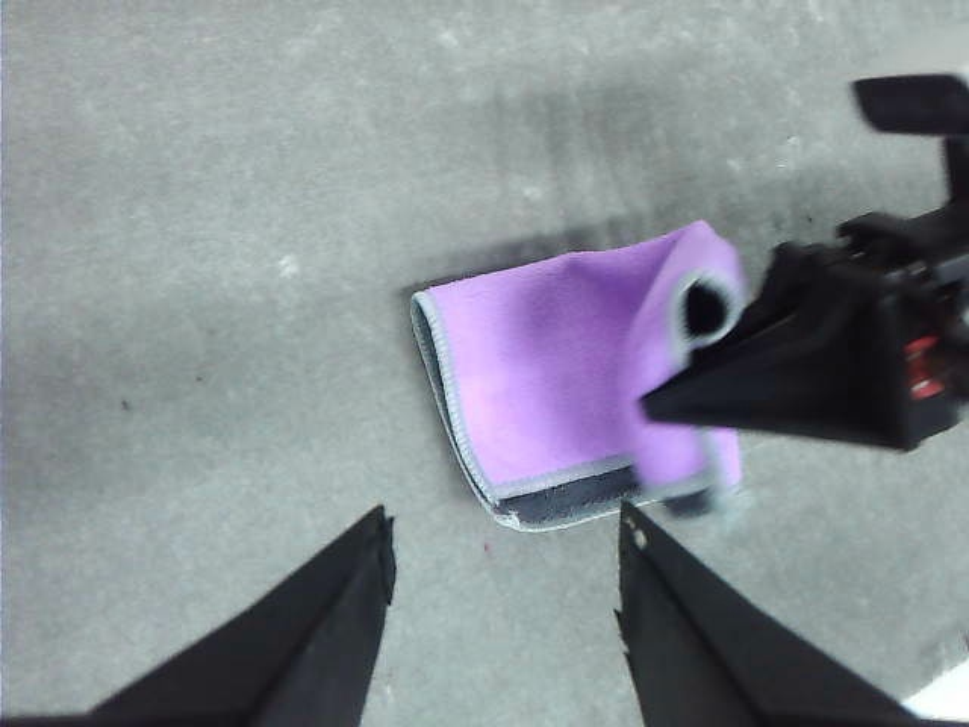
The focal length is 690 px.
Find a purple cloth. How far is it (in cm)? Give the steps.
Pixel: (542, 352)
Edges: (567, 255), (619, 467)
Span in pixels = sqrt((619 - 567)**2 + (467 - 255)**2) = 218 px
True span ~ 10.3 cm
Depth = focal length * true span / span in pixels = 690 * 10.3 / 218 = 32.6 cm
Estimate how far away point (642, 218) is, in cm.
36.8
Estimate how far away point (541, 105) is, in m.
0.36
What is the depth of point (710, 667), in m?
0.08
